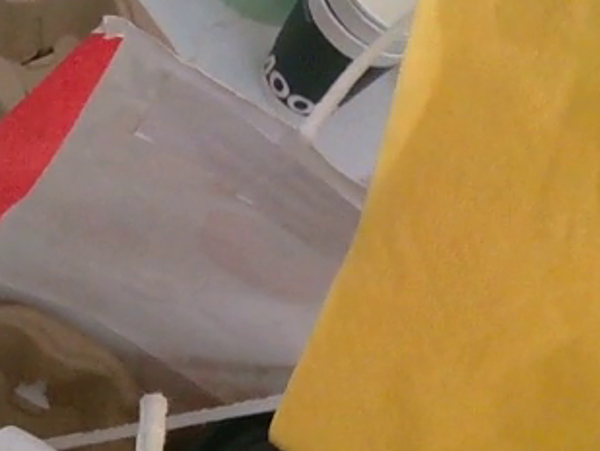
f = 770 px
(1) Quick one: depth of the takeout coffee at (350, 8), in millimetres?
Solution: 447 mm
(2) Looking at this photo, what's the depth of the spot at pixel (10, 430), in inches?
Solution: 6.7 in
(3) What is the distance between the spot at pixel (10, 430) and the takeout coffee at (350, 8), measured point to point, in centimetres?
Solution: 33.9 cm
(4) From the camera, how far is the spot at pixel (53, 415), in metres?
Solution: 0.396 m
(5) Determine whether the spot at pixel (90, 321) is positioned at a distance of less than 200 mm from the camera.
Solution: No
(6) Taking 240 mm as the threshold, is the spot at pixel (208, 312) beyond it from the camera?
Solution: Yes
